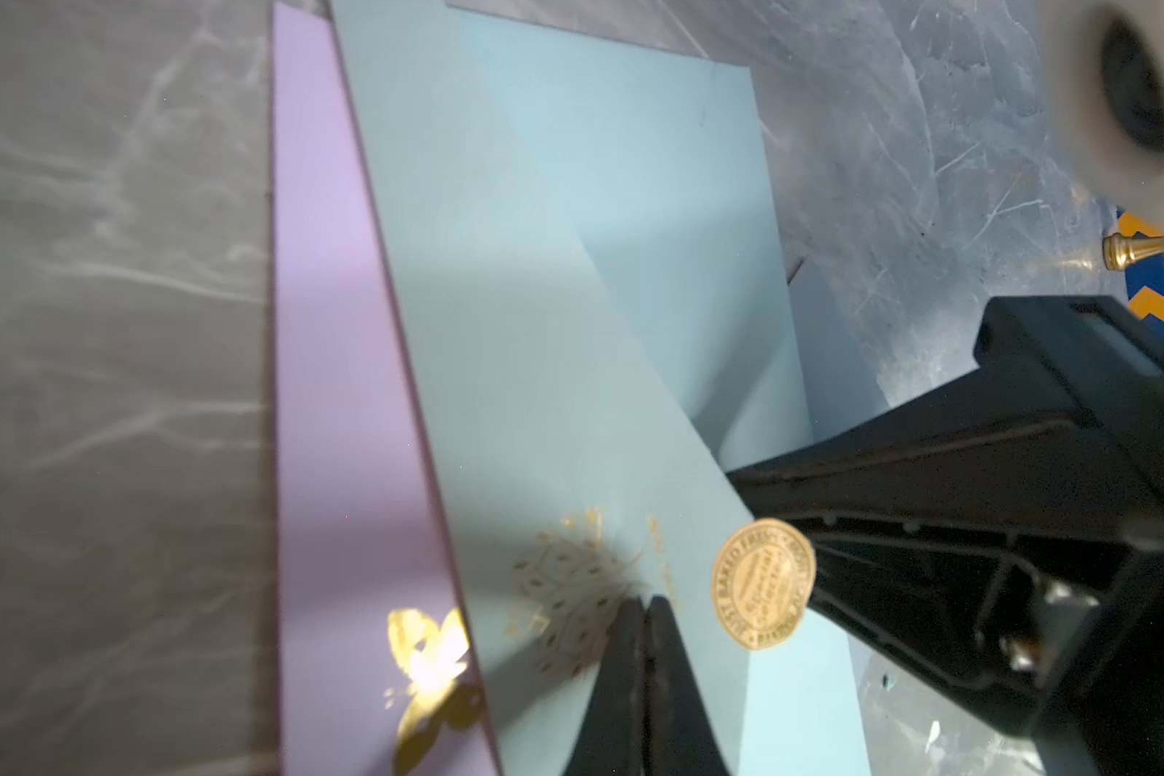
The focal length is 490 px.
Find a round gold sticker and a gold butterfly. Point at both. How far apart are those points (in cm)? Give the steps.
Round gold sticker: pixel (763, 581), depth ≈ 11.2 cm
Gold butterfly: pixel (425, 672), depth ≈ 8.3 cm
Gap across the image ≈ 6.4 cm
Depth gap = 11.2 - 8.3 = 2.9 cm
Total distance = sqrt(gap across the image^2 + depth gap^2) = sqrt(6.4^2 + 2.9^2) = 7.0 cm
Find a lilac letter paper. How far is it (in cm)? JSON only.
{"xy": [345, 403], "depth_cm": 8.0}
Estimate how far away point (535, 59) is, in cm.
10.6
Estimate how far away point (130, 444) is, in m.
0.067
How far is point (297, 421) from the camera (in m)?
0.078
